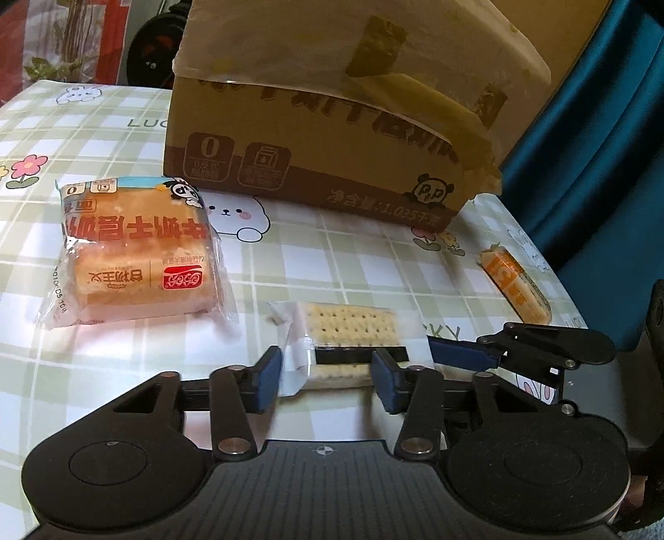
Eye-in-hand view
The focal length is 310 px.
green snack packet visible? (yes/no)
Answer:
no
